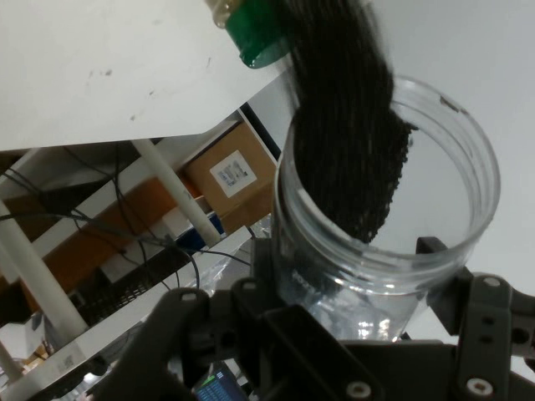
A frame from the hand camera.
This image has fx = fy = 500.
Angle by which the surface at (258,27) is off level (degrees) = 88 deg
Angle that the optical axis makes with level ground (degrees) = 3 deg
